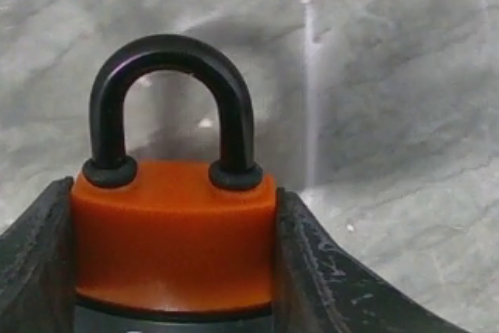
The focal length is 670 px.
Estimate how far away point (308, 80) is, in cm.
14.5
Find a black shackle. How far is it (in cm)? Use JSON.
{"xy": [167, 52], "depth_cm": 12.5}
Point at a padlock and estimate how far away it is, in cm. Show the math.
Pixel: (171, 215)
Edge pixels: (72, 203), (275, 203)
Span in pixels = 275 - 72 = 203 px
Real span ~ 4.0 cm
Depth = focal length * real span / span in pixels = 670 * 4.0 / 203 = 13.2 cm
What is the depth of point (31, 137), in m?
0.157
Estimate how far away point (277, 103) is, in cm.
14.8
